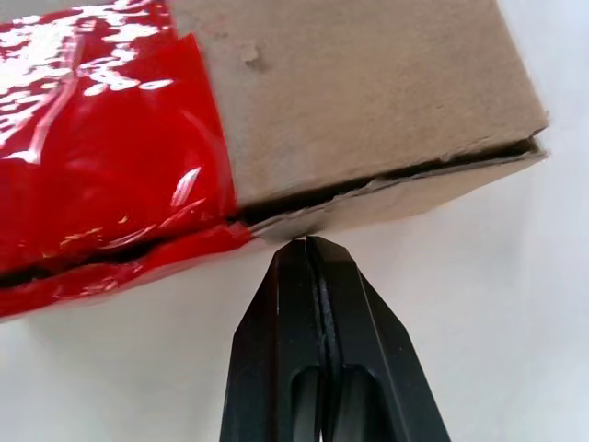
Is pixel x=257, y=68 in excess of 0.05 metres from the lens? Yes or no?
yes

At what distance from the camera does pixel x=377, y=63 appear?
0.07 metres

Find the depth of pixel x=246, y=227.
0.07 metres

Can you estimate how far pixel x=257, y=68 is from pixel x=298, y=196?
0.03 metres

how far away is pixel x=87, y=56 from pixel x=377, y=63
0.06 metres

